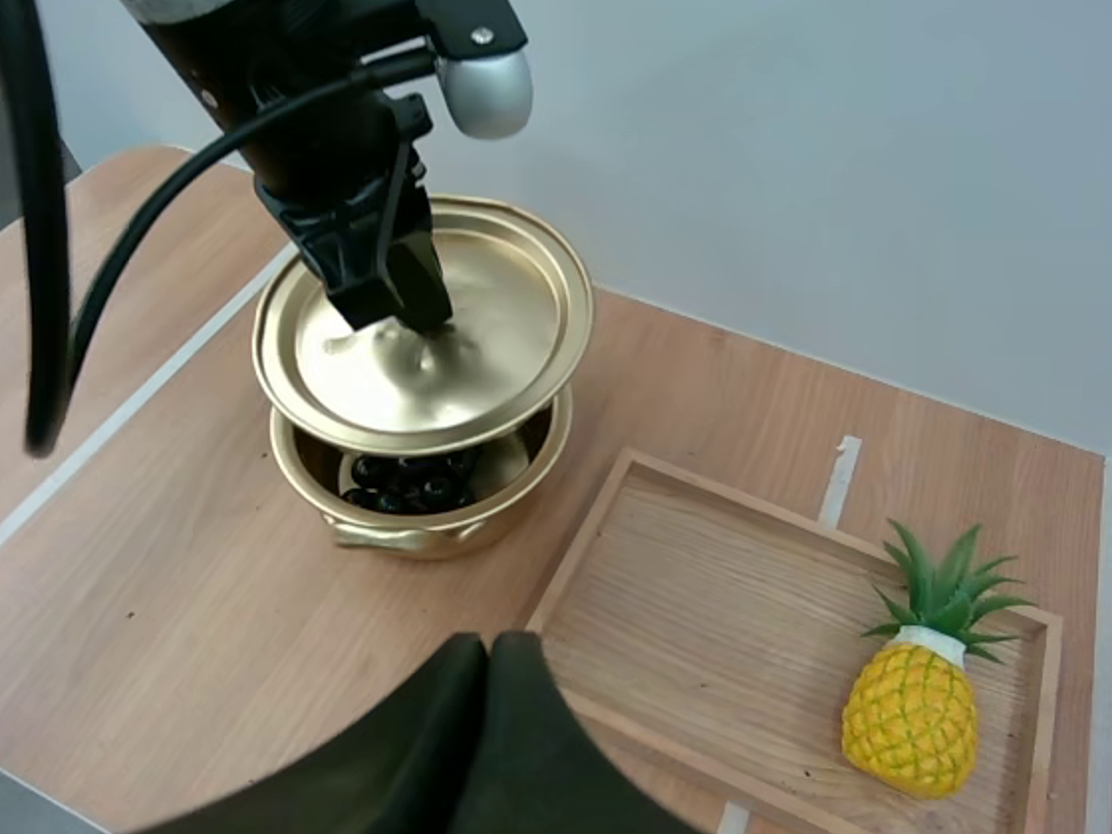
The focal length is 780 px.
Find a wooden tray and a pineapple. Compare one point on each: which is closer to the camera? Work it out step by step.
Wooden tray: at (703, 614), depth ≈ 42.9 cm
Pineapple: at (912, 719), depth ≈ 34.2 cm
Depths: 34.2 < 42.9
Answer: pineapple
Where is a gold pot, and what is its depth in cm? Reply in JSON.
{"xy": [519, 459], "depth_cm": 44.4}
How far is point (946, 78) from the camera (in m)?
0.38
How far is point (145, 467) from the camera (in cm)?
48.4
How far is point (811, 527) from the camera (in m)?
0.45
